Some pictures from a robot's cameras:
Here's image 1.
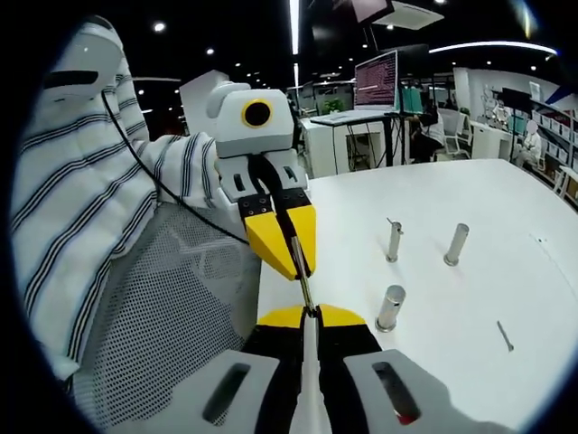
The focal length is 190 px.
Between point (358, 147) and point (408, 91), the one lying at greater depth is point (358, 147).
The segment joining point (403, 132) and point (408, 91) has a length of 17.1 inches.
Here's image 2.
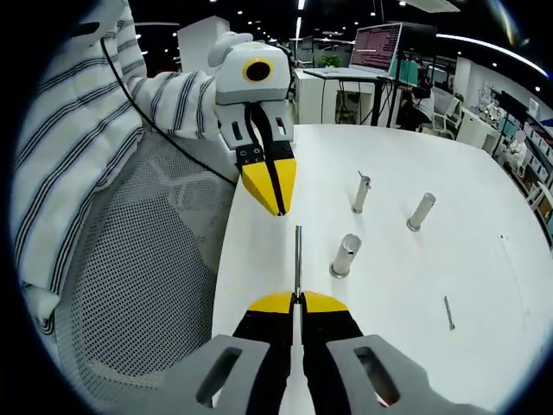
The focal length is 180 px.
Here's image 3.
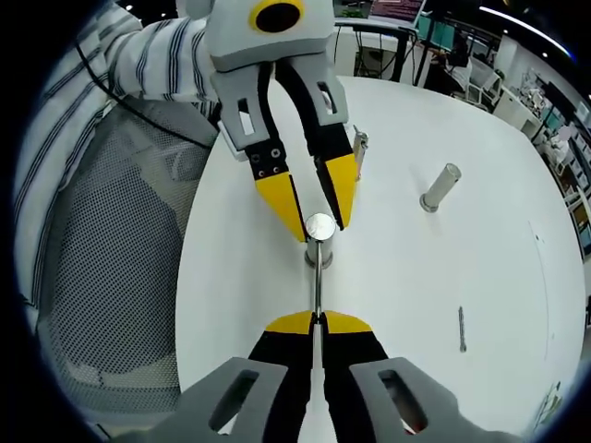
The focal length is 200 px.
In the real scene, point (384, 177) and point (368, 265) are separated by 4.5 inches, point to point.
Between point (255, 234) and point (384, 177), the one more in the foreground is point (255, 234).
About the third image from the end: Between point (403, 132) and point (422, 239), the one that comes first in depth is point (422, 239).
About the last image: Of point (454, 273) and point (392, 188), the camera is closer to point (454, 273).
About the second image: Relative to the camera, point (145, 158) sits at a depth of 7.5 inches.
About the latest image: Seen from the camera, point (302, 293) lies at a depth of 6.7 inches.
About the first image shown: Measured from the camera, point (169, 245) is 8.2 inches away.
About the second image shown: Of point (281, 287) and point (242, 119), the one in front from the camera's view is point (242, 119).
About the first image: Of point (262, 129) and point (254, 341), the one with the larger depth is point (262, 129).
